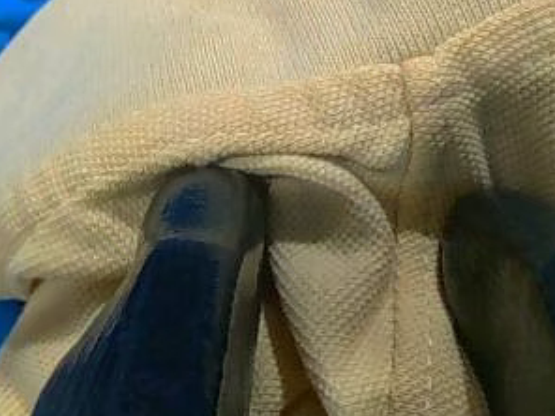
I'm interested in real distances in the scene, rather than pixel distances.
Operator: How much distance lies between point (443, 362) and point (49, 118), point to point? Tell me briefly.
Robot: 70 mm
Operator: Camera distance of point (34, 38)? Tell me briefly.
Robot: Looks like 145 mm.
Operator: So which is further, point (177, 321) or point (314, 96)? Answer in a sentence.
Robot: Point (314, 96) lies farther out.
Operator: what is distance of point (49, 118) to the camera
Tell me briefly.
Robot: Around 118 mm.
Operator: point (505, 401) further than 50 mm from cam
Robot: Yes.
